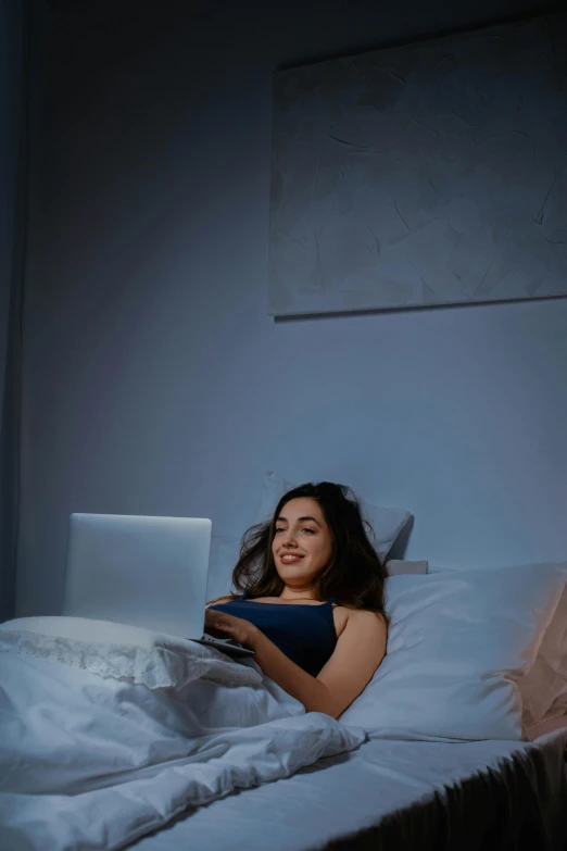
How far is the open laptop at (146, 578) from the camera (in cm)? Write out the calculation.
Edge pixels: (65, 579), (208, 578)
Real span ~ 24.6 cm
Span in pixels = sqrt((208 - 65)**2 + (579 - 578)**2) = 143 px
Focal length ~ 950 px
Depth = focal length * real span / span in pixels = 950 * 24.6 / 143 = 163.4 cm
